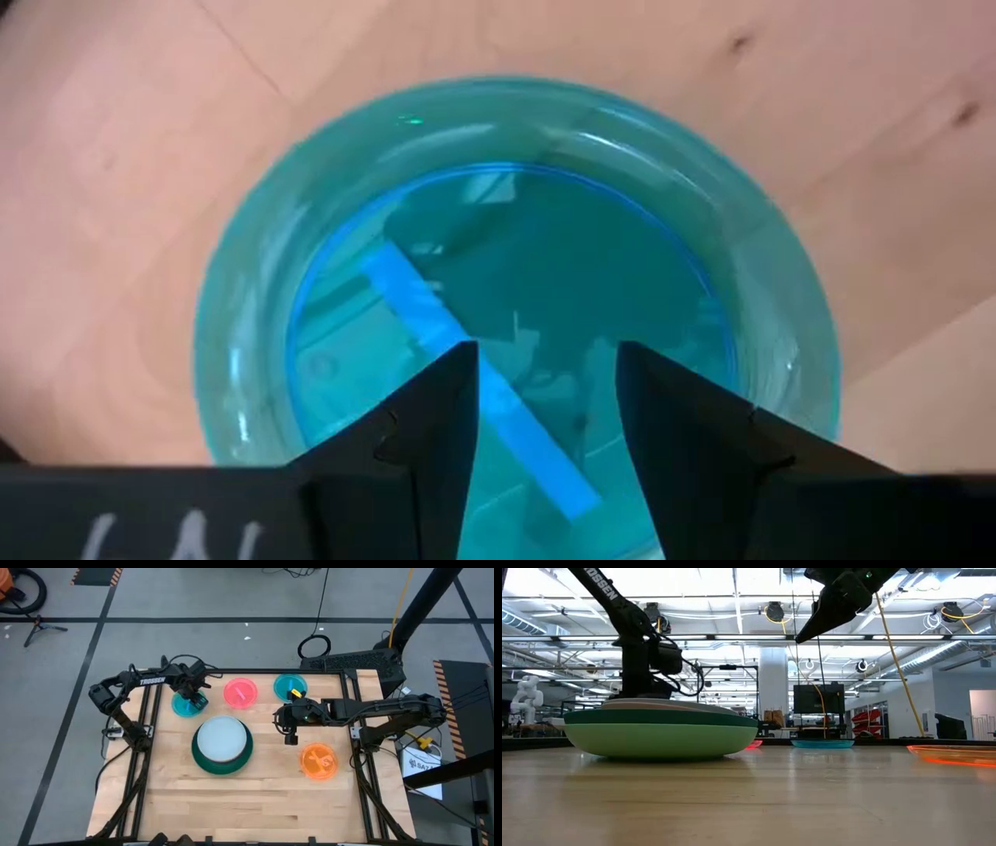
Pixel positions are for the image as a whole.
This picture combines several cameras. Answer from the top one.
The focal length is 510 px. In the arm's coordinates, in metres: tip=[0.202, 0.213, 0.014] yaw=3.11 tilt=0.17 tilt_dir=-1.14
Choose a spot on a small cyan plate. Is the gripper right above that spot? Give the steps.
Small cyan plate: pixel (514, 265)
Spot straight below the gripper: (548, 343)
Gap right in the image: about -0.009 m
Gap up in the image: about 0.020 m
Image right, in the arm's axes = (cos(yaw), sin(yaw)) = (cos(3.11), sin(3.11)) = (-1.000, 0.032)
Image up, in the arm's axes = (-sin(yaw), cos(yaw)) = (-0.032, -1.000)
Move = gap right * image right + gap up * image up = -0.009 * (-1.000, 0.032) + 0.020 * (-0.032, -1.000) = (0.008, -0.020) m
Target = tip + move = (0.202, 0.213) + (0.008, -0.020) = (0.210, 0.193) m
Distance to move = sqrt(0.008^2 + (-0.020)^2) = 0.022 m
Lined up (within 0.02 m)? 0.022 >= 0.02, so no
